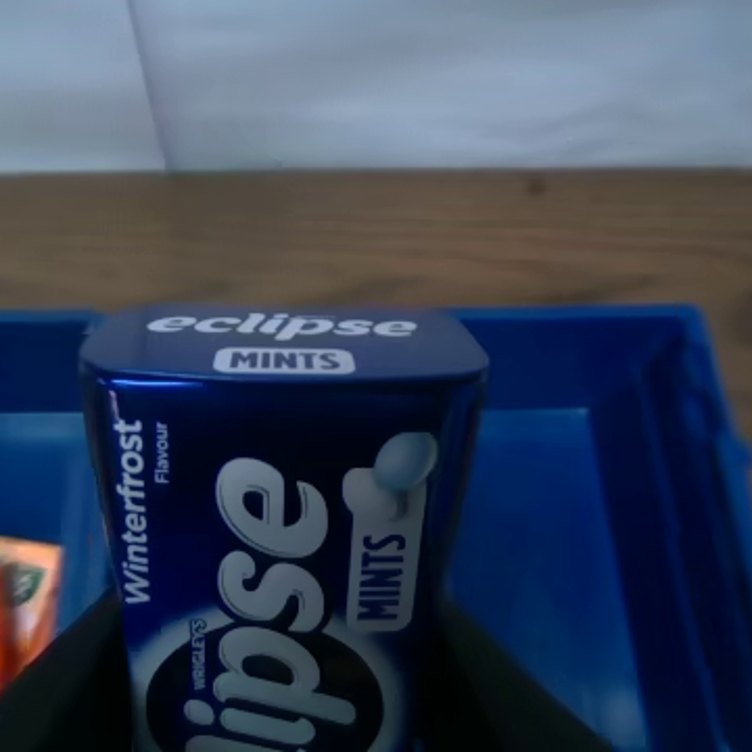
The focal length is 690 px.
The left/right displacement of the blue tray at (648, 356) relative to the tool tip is 12.7 cm to the right.
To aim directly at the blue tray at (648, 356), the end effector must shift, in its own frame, down.
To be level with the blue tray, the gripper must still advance 15.2 cm.
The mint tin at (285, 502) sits 4.2 cm from the gripper's fingertips.
